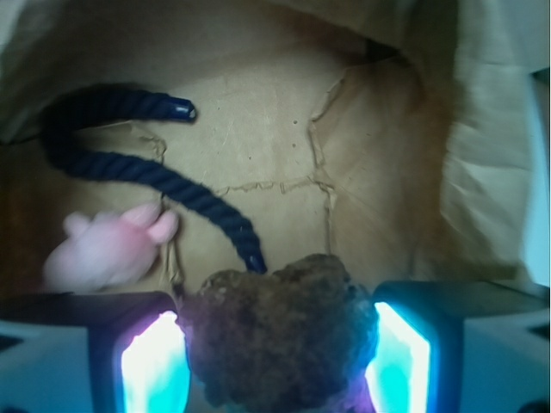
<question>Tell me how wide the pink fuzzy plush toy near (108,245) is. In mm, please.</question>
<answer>Best guess: 42 mm.</answer>
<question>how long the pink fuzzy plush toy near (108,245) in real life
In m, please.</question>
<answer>I'd say 0.069 m.</answer>
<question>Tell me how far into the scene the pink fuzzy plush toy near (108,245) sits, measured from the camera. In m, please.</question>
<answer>0.149 m, roughly.</answer>
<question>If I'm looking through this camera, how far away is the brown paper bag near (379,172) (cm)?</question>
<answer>Estimated at 18.4 cm.</answer>
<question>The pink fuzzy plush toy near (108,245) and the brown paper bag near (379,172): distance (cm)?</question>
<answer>The distance is about 16.9 cm.</answer>
